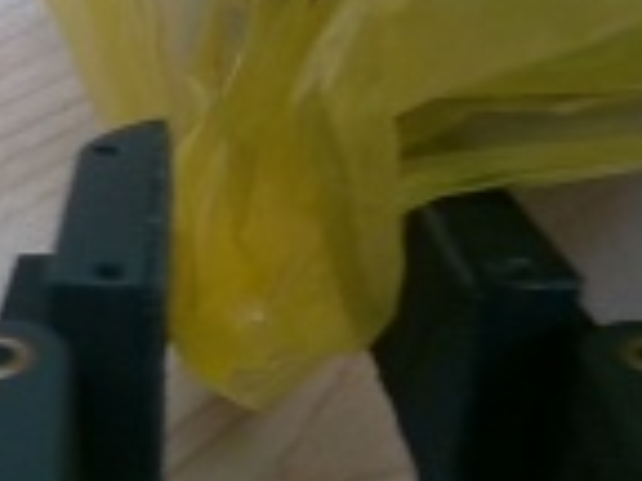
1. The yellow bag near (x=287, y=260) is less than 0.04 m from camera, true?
no
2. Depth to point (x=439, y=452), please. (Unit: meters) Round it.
0.08 m
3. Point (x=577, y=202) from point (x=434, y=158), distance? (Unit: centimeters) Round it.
7 cm
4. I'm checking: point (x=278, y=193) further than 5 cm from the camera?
yes
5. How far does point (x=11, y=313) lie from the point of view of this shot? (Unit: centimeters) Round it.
8 cm
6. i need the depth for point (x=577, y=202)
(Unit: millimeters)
151 mm
